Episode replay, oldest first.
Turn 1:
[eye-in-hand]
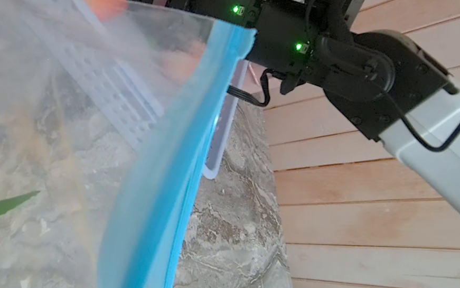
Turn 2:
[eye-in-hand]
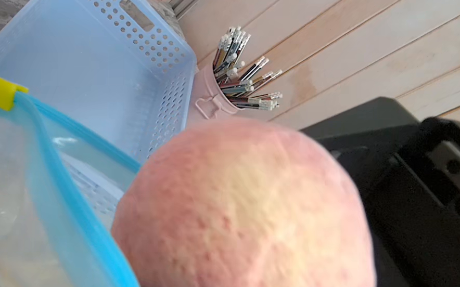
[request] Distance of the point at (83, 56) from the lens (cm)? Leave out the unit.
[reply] 48.1
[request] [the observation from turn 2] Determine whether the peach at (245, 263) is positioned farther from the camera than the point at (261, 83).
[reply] no
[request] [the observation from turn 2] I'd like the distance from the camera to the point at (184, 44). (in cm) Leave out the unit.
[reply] 58.3
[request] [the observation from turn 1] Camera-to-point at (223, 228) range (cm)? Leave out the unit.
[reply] 53.9
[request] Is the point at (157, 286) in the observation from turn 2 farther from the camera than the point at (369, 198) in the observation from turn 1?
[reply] no
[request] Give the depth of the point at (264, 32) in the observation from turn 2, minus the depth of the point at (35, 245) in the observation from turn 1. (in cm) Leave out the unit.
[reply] 44.9
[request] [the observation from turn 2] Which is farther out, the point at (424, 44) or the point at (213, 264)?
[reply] point at (424, 44)
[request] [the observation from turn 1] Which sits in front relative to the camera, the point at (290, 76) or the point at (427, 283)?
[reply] point at (290, 76)
